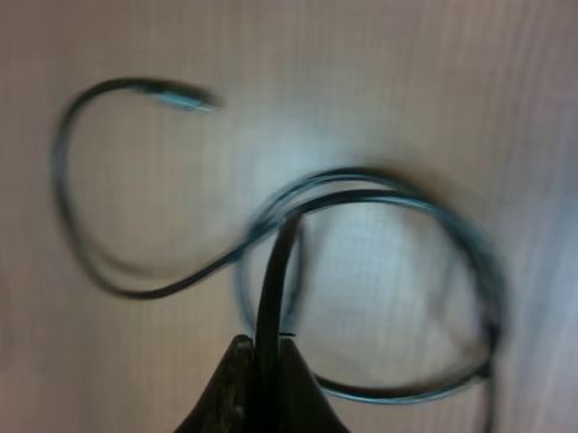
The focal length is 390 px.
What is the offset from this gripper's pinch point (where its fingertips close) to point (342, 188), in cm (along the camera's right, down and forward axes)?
(2.8, -4.7, 8.4)

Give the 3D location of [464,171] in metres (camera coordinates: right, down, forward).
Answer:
(0.071, -0.018, 0.161)

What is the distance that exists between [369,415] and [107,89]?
8.75 inches

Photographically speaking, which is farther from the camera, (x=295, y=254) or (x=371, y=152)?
(x=295, y=254)

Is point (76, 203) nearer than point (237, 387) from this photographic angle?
No

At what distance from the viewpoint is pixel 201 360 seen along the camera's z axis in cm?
23.2

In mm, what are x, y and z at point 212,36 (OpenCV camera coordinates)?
(-36, -84, 181)

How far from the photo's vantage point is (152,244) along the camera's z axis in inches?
8.77

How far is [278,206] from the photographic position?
0.192 metres

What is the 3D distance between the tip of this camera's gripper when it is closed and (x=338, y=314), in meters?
0.106

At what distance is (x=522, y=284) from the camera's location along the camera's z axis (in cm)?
16.5

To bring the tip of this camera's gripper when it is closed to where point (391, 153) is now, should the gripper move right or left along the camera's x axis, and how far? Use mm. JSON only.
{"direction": "right", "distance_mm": 48}

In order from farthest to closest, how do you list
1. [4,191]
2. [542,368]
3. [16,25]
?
[4,191] > [16,25] > [542,368]

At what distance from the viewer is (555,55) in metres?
0.143

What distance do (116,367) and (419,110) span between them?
0.245 m

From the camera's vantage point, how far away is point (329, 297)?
0.195m

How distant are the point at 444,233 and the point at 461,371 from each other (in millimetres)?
66

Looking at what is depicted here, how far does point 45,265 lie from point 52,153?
8.0cm

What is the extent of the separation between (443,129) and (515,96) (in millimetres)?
27

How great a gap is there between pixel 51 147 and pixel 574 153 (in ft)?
0.870

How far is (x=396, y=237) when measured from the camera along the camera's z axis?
177 mm

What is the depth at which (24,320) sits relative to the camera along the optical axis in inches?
11.06

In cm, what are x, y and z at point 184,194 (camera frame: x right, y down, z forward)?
(-5.6, -1.2, 20.7)

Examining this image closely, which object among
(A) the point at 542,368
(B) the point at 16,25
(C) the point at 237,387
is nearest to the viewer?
(C) the point at 237,387

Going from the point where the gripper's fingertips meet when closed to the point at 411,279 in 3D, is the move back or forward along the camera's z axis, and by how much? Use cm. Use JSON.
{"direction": "forward", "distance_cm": 8.5}

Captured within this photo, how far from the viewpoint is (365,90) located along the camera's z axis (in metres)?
0.166
